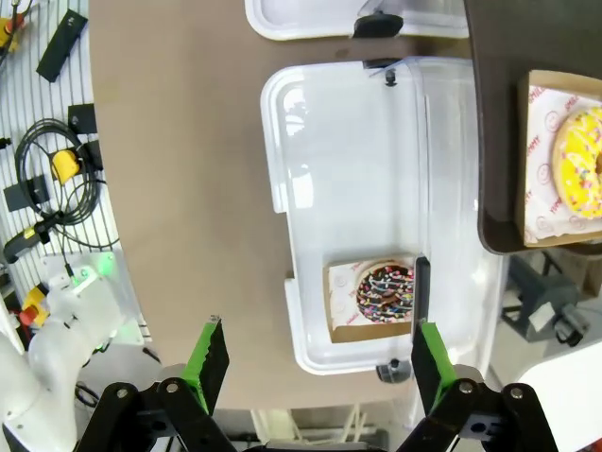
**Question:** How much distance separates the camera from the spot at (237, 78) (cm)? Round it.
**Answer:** 41cm

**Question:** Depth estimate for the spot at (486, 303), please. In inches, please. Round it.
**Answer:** 19in

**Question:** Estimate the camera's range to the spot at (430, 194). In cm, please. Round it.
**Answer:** 44cm

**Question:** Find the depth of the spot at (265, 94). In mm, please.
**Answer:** 388mm

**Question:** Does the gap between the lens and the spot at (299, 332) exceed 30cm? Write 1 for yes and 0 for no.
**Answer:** 1

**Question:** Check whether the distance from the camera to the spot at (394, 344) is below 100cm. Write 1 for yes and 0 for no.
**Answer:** 1

